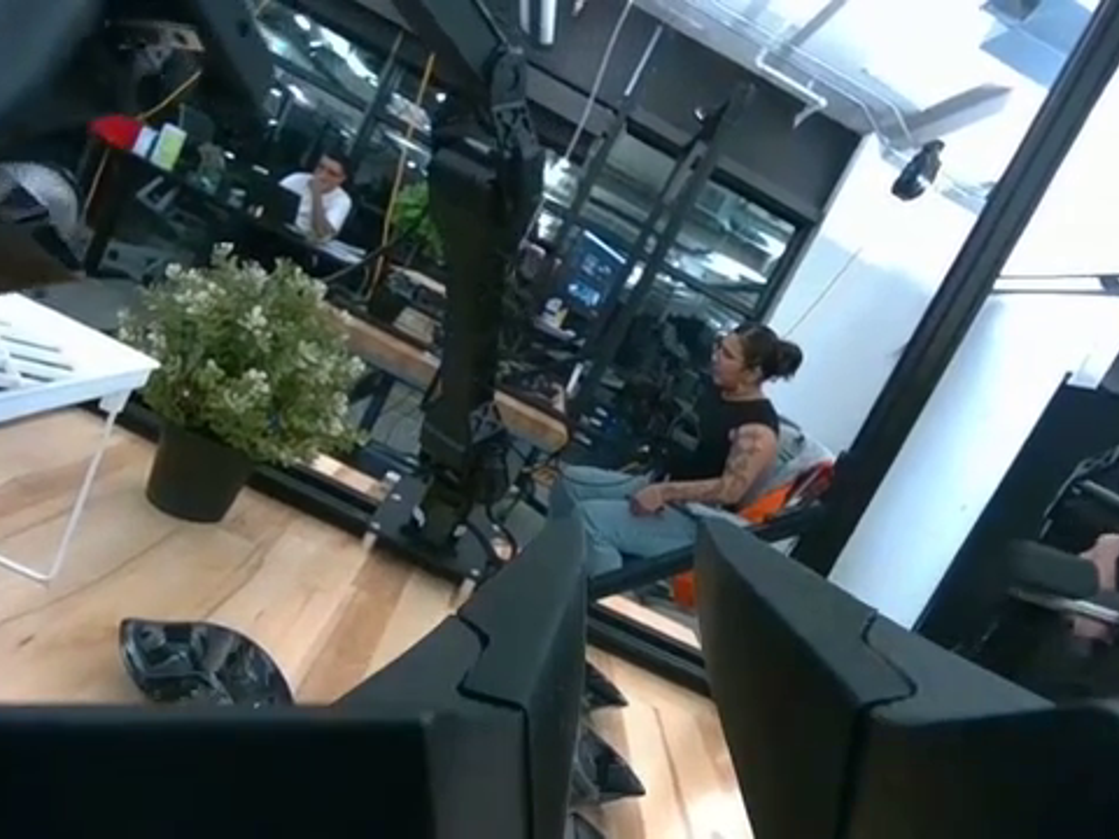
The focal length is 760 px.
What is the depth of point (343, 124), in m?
3.70
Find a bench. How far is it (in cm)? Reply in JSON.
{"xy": [241, 581], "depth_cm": 58.0}
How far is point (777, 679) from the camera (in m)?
0.07
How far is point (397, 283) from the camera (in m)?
2.20
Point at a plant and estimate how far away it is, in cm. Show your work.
Pixel: (248, 360)
Edges: (207, 269), (286, 461)
Span in pixels = √((286 - 207)² + (461 - 269)²) = 208 px
Real span ≈ 15.6 cm
Distance from the camera = focal length × real span / span in pixels = 760 × 15.6 / 208 = 57.0 cm
